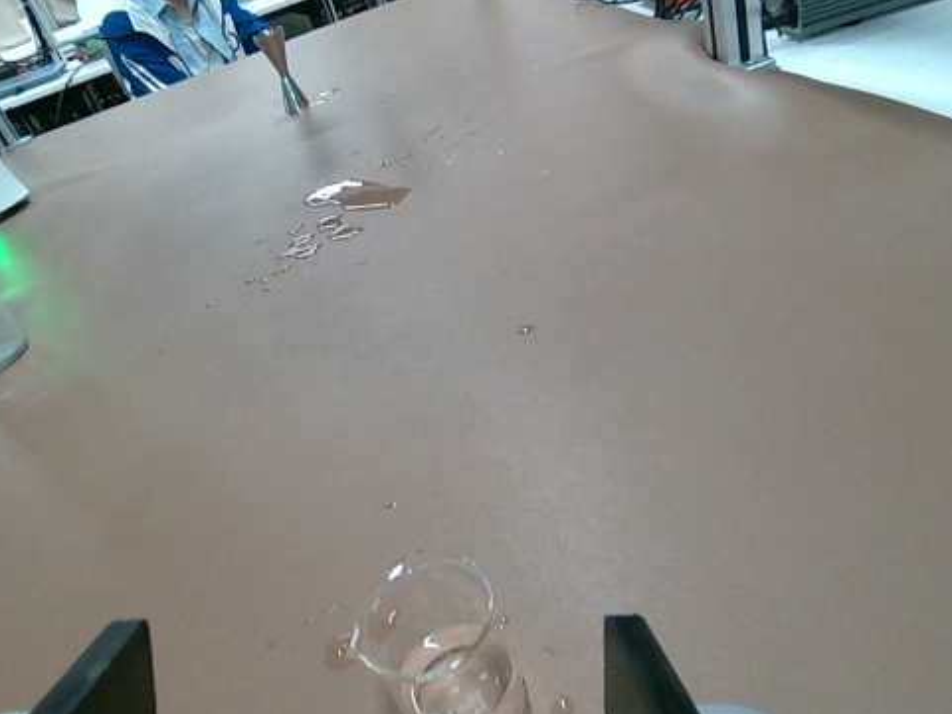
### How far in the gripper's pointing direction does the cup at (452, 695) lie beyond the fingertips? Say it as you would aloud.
Eight centimetres

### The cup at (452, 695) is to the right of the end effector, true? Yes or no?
Yes

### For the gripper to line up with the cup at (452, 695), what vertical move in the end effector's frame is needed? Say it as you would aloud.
Down seven centimetres

